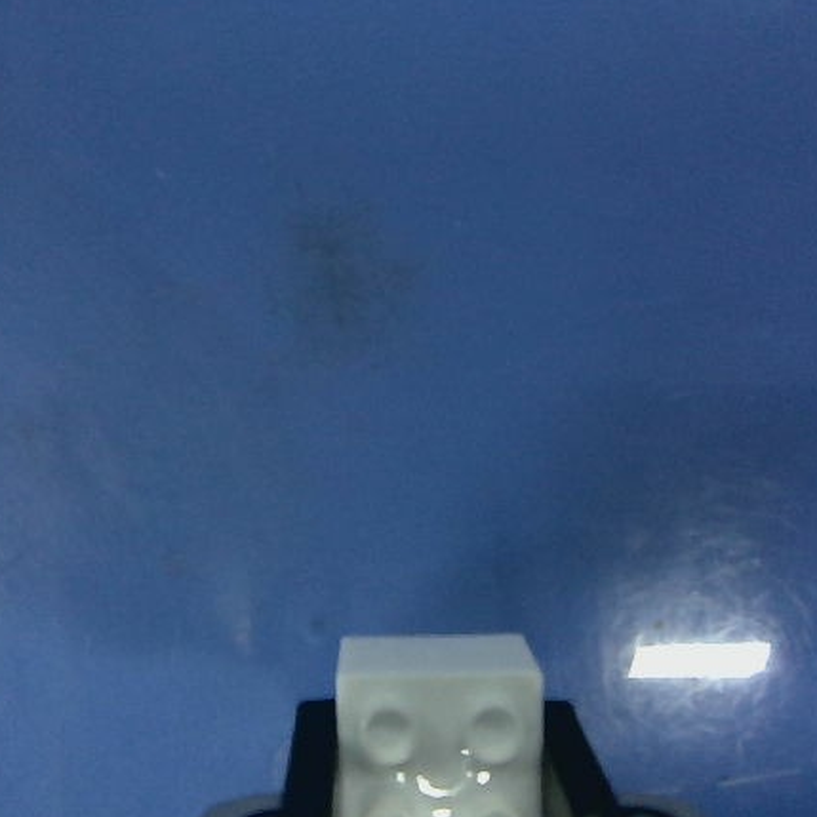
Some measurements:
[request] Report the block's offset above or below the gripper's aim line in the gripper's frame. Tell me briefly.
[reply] It's 2.0 centimetres up.
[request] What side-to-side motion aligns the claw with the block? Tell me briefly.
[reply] About 0.3 centimetres left.
